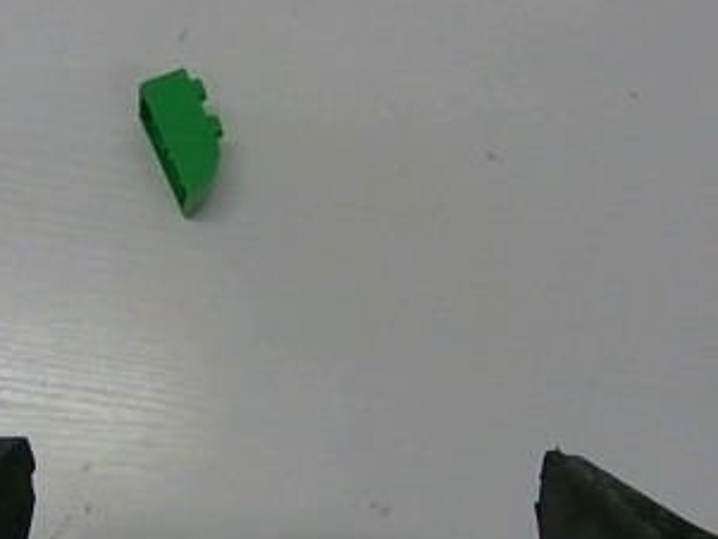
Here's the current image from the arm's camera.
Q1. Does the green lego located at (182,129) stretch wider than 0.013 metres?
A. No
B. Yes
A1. B

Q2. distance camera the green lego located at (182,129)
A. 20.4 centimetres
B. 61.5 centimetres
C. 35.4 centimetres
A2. C

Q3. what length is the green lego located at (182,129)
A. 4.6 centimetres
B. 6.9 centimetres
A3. A

